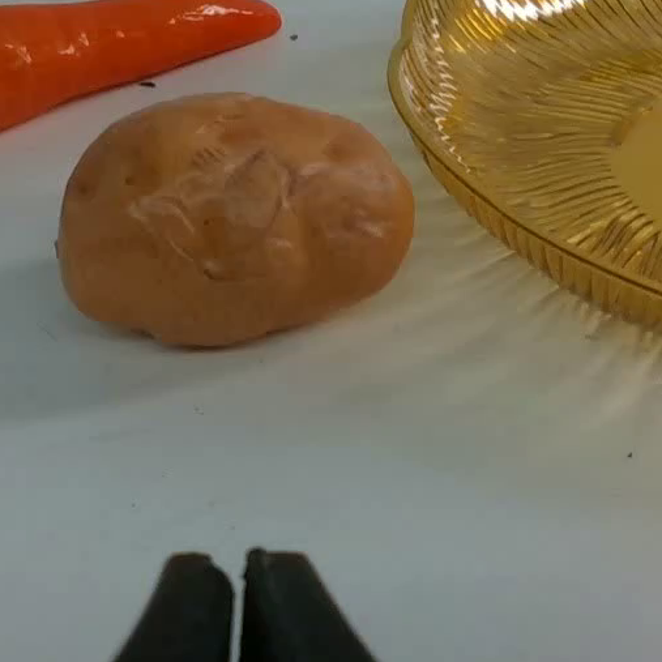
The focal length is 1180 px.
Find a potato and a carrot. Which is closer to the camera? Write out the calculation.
Potato: pixel (235, 218), depth ≈ 28.3 cm
Carrot: pixel (78, 51), depth ≈ 40.5 cm
Compare the depths: 28.3 < 40.5
Closer to the camera: potato
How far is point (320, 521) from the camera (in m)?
0.278
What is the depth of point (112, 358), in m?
0.322
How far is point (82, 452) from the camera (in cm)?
29.7
